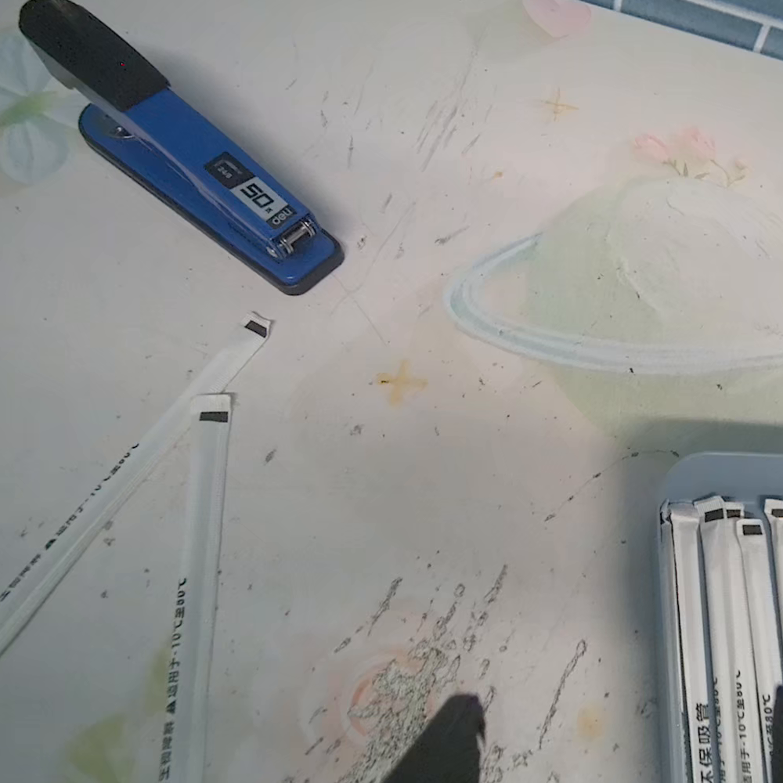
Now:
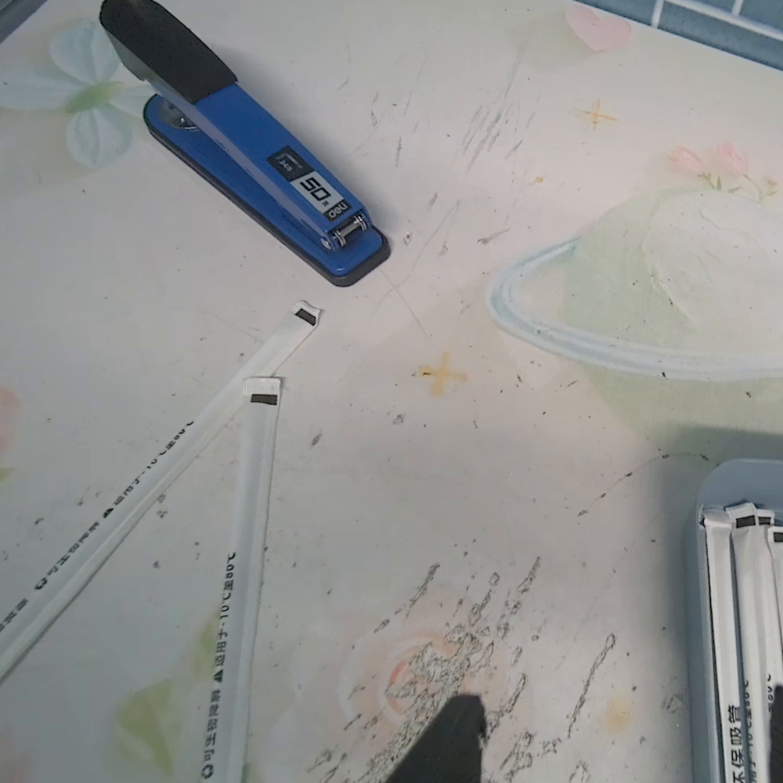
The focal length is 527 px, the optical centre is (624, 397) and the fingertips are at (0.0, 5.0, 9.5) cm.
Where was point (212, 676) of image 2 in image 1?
[165, 707]
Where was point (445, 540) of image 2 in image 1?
[408, 553]
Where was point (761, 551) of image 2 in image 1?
[730, 545]
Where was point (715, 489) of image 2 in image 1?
[680, 484]
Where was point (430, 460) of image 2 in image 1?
[390, 471]
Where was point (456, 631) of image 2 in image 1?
[420, 646]
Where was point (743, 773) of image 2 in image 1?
[711, 772]
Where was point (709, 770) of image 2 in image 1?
[672, 771]
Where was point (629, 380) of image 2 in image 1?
[596, 378]
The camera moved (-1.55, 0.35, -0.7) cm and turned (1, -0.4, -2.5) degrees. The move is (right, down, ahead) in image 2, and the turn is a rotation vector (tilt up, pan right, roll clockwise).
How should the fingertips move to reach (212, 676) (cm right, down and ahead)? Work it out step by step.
Same point in image 1: (165, 707)
Lens distortion: small
Without the rotation = (165, 707) rotated by (-1, 0.4, 2.5) degrees = (154, 697)
Shift in x = 154 - 212 = -58 px
Pixels from centre = 154 - 624 = -470 px
Depth = (focal length * move right - pixels from centre * move ahead) / shift = (527 * (-1.55) - (-470) * (-0.7)) / (-58) = (-816.85 - 329) / (-58) = -1145.85 / (-58) = 19.8 cm
Right of the camera: about -15.5 cm
Down from the camera: about 9.7 cm
Offset = (right, down, depth) - fingertips = (-15.5, 9.7, 19.8) - (0.0, 5.0, 9.5) = (-15.5, 4.7, 10.3) cm
Between the fingers? no
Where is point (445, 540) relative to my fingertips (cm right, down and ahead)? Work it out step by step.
Same point in image 1: (408, 553)
Lens distortion: small
Without the rotation = (408, 553) rotated by (-1, 0.4, 2.5) degrees = (404, 553)
Shift in x = 404 - 445 = -41 px
Pixels from centre = 404 - 624 = -220 px
Depth = (focal length * move right - pixels from centre * move ahead) / shift = (527 * (-1.55) - (-220) * (-0.7)) / (-41) = (-816.85 - 154) / (-41) = -970.85 / (-41) = 23.7 cm
Right of the camera: about -8.0 cm
Down from the camera: about 6.0 cm
Offset = (right, down, depth) - fingertips = (-8.0, 6.0, 23.7) - (0.0, 5.0, 9.5) = (-8.0, 1.0, 14.2) cm
Between the fingers? no
